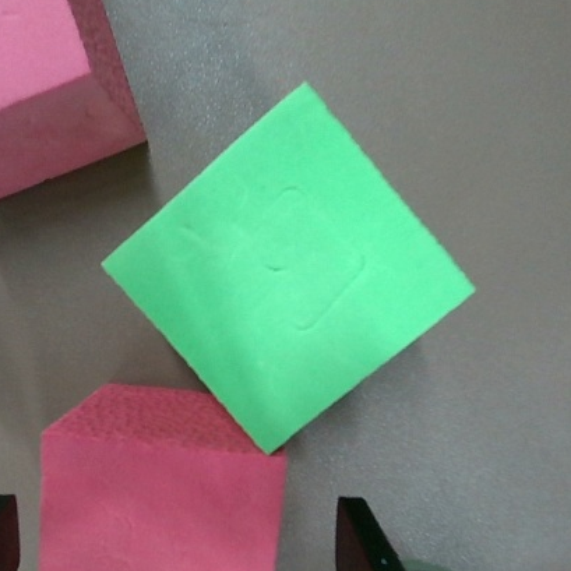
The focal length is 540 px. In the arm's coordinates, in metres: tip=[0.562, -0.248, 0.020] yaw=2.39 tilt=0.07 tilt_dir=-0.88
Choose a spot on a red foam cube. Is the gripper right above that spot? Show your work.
Red foam cube: at (158, 542)
Spot straight below the gripper: (177, 527)
Offset right in the picture ≈ 0.000 m
Offset up in the picture ≈ 0.012 m (measured in the arm's xy plane; from this camera angle, the point appears below the landing spot)
Picture right, in the arm's axes = (cos(yaw), sin(yaw)) = (cos(2.39), sin(2.39)) = (-0.731, 0.683)
Picture up, in the arm's axes = (-sin(yaw), cos(yaw)) = (-0.683, -0.731)
Move = offset right × picture right + offset up × picture up = 0.000 × (-0.731, 0.683) + 0.012 × (-0.683, -0.731) = (-0.008, -0.009) m
Goal = tip + move = (0.562, -0.248) + (-0.008, -0.009) = (0.554, -0.257) m
Distance to move = √((-0.008)² + (-0.009)²) = 0.012 m
Lined up (within 0.02 m)? 0.012 < 0.02, so yes
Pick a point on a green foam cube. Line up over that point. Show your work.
Green foam cube: at (289, 296)
Spot straight below the gripper: (177, 527)
Offset right in the picture ≈ 0.032 m
Offset up in the picture ≈ 0.071 m
Picture right, in the arm's axes = (cos(yaw), sin(yaw)) = (cos(2.39), sin(2.39)) = (-0.731, 0.683)
Picture up, in the arm's axes = (-sin(yaw), cos(yaw)) = (-0.683, -0.731)
Move = offset right × picture right + offset up × picture up = 0.032 × (-0.731, 0.683) + 0.071 × (-0.683, -0.731) = (-0.072, -0.030) m
Goal = tip + move = (0.562, -0.248) + (-0.072, -0.030) = (0.490, -0.278) m
Distance to move = √((-0.072)² + (-0.030)²) = 0.078 m
Already lined up (within 0.02 m)? 0.078 ≥ 0.02, so no
